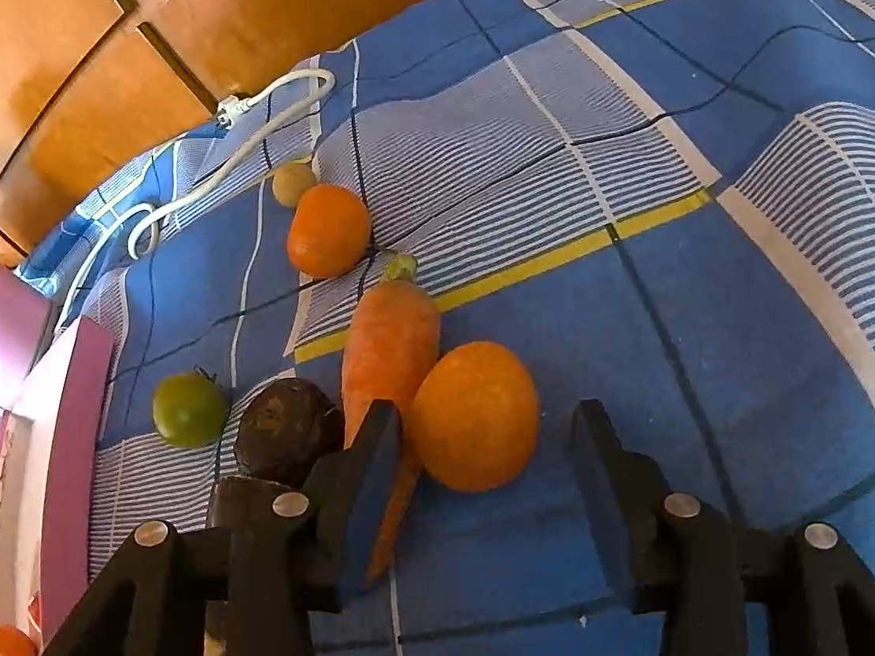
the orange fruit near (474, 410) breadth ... 0.033 m
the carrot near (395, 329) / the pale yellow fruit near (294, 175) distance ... 0.150 m
